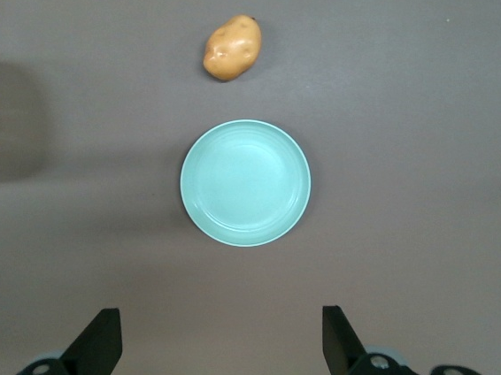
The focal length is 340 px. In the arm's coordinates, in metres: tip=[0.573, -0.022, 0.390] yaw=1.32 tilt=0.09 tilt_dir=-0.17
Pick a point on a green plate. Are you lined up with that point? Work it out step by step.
Green plate: at (245, 181)
Going straight down, the gripper lands at: (239, 167)
Error right in the image ≈ 0.010 m
Error up in the image ≈ -0.021 m
Image right, in the arm's axes = (cos(yaw), sin(yaw)) = (cos(1.32), sin(1.32)) = (0.248, 0.969)
Image up, in the arm's axes = (-sin(yaw), cos(yaw)) = (-0.969, 0.248)
Move = error right * image right + error up * image up = 0.010 * (0.248, 0.969) + (-0.021) * (-0.969, 0.248) = (0.023, 0.004) m
Goal = tip + move = (0.573, -0.022) + (0.023, 0.004) = (0.596, -0.018) m
Distance to move = sqrt(0.023^2 + 0.004^2) = 0.023 m
Lined up (within 0.02 m)? 0.023 >= 0.02, so no
